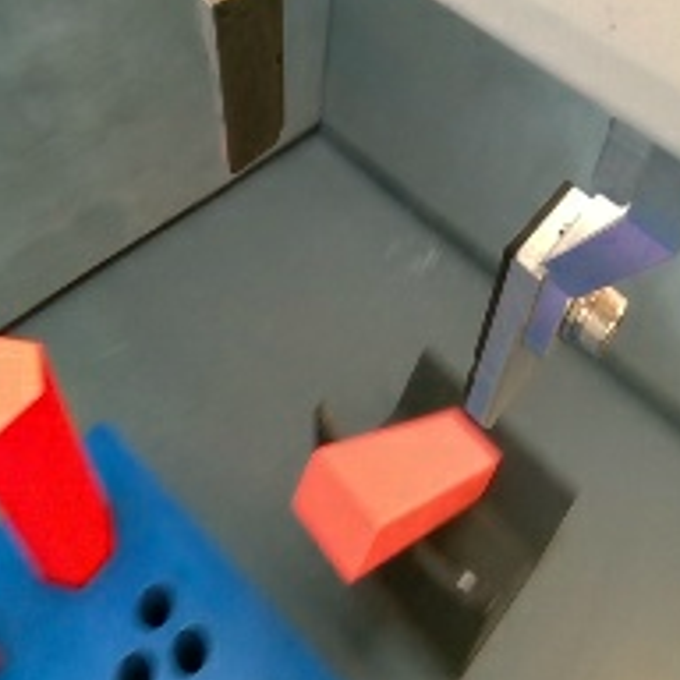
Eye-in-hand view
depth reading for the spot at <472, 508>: 0.359 meters
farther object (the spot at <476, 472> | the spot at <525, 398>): The spot at <525, 398>
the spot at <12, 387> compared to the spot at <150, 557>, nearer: The spot at <12, 387>
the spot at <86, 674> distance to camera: 0.257 meters
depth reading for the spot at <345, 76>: 0.578 meters
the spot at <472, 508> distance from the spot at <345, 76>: 0.369 meters
